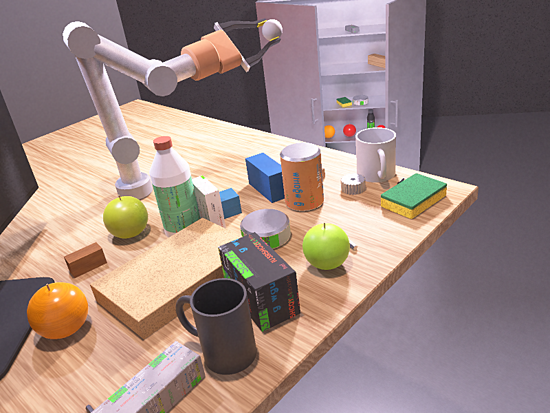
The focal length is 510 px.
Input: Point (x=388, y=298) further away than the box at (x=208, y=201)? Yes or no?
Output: yes
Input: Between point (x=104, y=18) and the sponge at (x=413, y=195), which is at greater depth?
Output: point (x=104, y=18)
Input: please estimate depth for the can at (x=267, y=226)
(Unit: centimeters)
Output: 85.6 cm
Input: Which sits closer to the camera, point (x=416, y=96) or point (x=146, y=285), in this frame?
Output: point (x=146, y=285)
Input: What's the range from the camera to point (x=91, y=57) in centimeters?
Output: 90.5 cm
